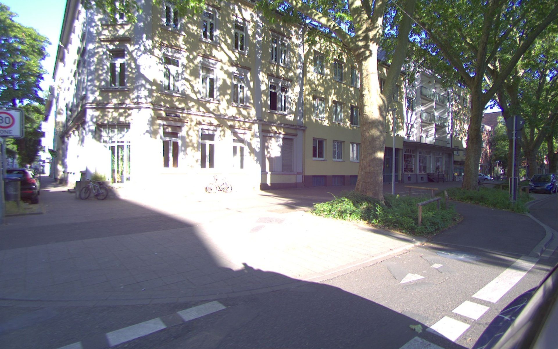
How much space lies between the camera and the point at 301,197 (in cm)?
1558

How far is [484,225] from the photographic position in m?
8.25

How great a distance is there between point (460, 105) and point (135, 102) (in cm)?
4853

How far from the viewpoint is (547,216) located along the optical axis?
33.6 feet

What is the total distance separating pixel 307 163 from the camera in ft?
76.2

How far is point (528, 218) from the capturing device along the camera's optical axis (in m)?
9.00

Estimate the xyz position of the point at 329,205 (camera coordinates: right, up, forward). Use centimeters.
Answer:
(191, -115, 1018)

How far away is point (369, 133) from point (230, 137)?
10536mm

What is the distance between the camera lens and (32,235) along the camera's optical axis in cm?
654

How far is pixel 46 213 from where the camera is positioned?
32.3ft

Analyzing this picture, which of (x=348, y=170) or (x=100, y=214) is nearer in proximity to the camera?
(x=100, y=214)

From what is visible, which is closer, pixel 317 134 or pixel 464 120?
pixel 317 134

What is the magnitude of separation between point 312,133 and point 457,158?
32845 mm

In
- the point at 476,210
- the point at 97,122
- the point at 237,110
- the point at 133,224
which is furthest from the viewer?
the point at 237,110

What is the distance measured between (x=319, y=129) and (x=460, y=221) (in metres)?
16.1

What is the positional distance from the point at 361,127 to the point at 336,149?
15638 millimetres

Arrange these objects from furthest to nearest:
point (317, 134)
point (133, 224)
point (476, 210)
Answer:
point (317, 134)
point (476, 210)
point (133, 224)

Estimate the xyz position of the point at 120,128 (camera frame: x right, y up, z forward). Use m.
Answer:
(-8.45, 2.23, 15.77)

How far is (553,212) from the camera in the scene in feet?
37.1

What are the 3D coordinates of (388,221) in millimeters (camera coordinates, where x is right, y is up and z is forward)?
(3287, -1421, 8412)

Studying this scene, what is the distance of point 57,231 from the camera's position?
6926 millimetres

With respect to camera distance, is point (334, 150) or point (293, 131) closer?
point (293, 131)

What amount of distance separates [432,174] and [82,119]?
38.1 meters
